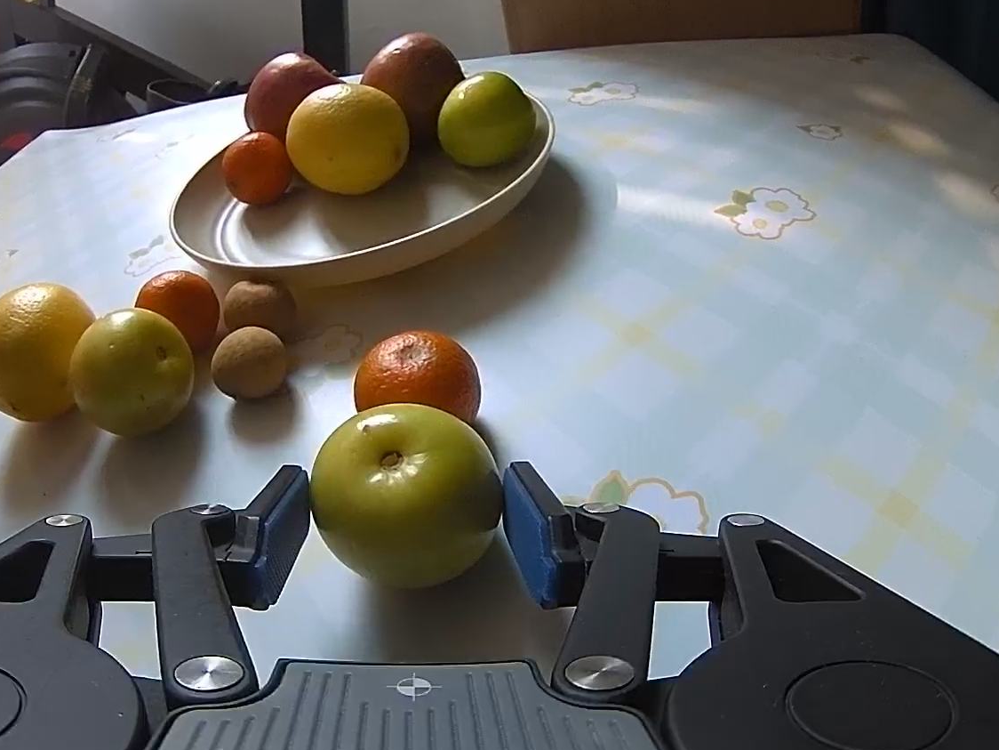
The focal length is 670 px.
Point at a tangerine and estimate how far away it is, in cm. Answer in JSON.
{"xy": [428, 369], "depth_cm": 18.9}
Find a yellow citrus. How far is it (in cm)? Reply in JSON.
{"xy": [349, 136], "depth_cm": 29.5}
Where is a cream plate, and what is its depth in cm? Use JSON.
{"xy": [315, 237], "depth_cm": 31.2}
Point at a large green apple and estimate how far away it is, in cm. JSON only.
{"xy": [403, 478], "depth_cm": 13.0}
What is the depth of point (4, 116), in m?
0.987
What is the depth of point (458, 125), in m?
0.306
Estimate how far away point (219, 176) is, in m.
0.362
